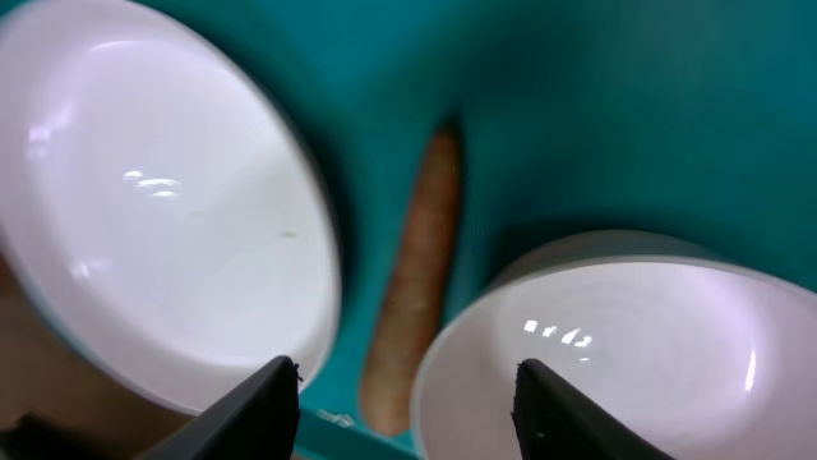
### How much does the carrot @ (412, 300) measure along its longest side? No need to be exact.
117 mm.

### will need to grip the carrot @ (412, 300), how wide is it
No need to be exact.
19 mm.

